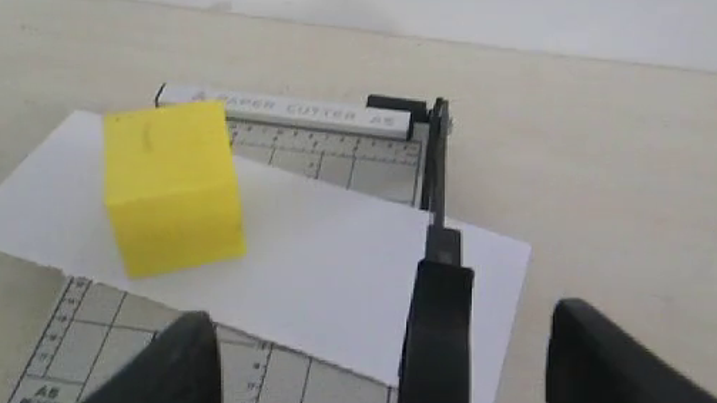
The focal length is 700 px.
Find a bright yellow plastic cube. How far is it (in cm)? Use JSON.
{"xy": [173, 202], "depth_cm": 33.6}
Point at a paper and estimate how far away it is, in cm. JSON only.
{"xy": [321, 282], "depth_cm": 37.0}
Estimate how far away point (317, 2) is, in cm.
57.4
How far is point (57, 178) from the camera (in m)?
0.415
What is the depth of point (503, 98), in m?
0.529
